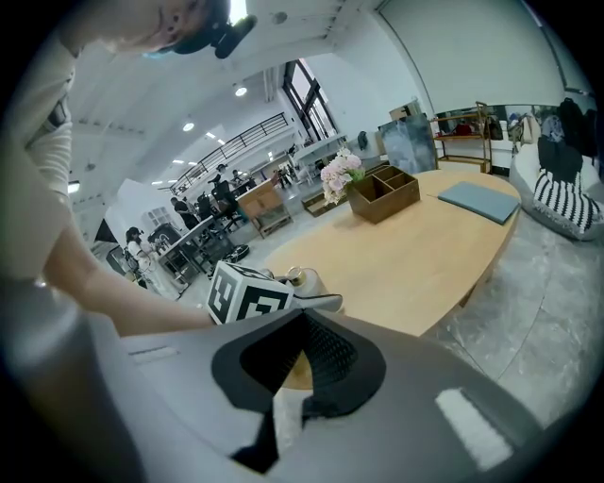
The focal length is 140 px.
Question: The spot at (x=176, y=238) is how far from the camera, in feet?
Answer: 8.3 feet

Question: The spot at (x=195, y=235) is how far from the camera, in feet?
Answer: 6.6 feet

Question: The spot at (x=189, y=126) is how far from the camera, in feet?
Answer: 10.4 feet

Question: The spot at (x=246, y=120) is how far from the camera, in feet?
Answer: 11.8 feet

